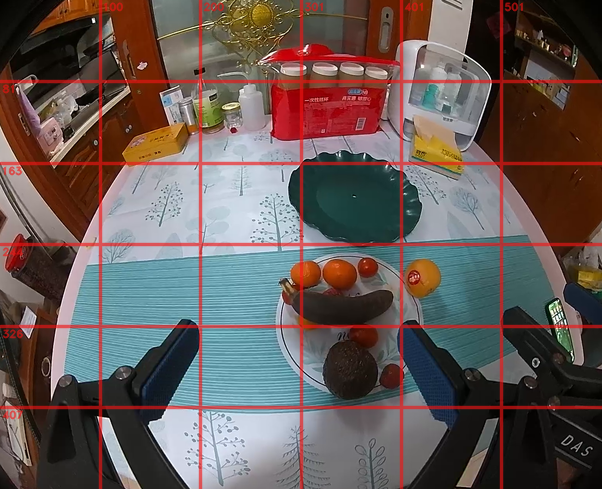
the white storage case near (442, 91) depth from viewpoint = 0.482 meters
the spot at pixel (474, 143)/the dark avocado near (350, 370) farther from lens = The spot at pixel (474, 143)
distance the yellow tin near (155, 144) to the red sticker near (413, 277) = 0.654 meters
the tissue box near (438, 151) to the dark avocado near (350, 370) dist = 0.503 meters
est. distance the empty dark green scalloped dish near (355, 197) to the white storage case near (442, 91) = 0.452 meters
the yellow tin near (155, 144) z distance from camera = 0.514 meters
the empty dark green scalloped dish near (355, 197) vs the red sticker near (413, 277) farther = The empty dark green scalloped dish
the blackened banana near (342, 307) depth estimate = 0.259 meters
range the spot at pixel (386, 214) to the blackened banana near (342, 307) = 0.217 meters
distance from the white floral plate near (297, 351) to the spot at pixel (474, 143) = 0.872 meters
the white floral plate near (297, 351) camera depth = 0.280 meters
